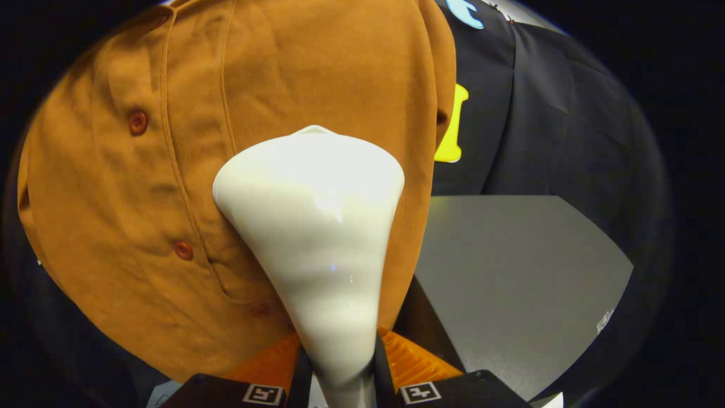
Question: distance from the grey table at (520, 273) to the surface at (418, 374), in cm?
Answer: Around 19.0 cm.

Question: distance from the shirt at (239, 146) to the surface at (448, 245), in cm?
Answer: Around 21.2 cm.

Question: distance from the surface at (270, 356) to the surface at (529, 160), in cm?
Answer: Around 104.6 cm.

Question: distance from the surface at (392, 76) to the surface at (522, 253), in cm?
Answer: Around 25.1 cm.

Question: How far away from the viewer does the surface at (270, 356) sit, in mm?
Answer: Roughly 84 mm.

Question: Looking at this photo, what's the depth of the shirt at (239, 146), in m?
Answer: Depth: 0.104 m.

